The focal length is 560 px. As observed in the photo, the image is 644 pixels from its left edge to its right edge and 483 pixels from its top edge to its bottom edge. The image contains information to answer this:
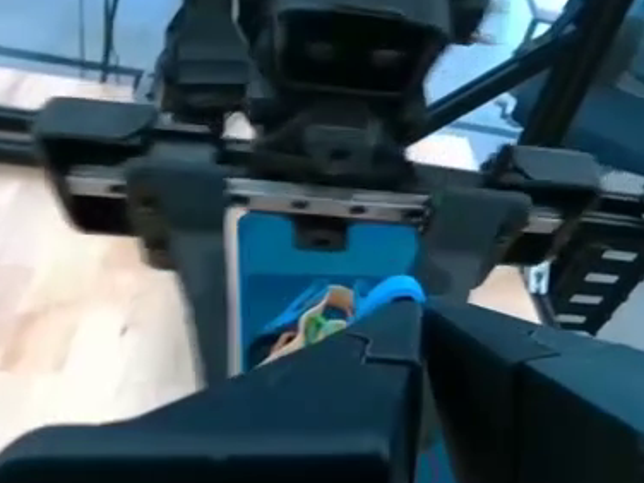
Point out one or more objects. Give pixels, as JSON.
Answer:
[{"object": "blue rubber band", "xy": [394, 295]}]

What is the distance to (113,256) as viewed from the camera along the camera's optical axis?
50.9 cm

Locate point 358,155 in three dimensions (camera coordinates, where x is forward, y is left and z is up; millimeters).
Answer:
(183, -12, 29)

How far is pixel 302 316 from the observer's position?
1.495 feet

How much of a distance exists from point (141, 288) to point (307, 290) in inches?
5.62

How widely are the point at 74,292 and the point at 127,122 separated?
0.345 metres

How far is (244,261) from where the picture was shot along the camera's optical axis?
509 mm

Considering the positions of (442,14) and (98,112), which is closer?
(442,14)

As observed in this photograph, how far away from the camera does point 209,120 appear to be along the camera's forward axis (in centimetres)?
57.7

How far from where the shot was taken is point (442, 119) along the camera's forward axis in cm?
55.2

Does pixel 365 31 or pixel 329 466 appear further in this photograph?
pixel 365 31

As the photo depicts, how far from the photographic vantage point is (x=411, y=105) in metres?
0.182

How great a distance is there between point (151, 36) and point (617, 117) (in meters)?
1.987

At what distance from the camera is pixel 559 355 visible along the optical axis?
0.065 metres

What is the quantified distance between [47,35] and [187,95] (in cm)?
232.1

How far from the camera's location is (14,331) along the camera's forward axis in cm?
43.8

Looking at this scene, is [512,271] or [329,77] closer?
[329,77]

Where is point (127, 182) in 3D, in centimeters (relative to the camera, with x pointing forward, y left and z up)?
(16.2, 5.5, 1.7)
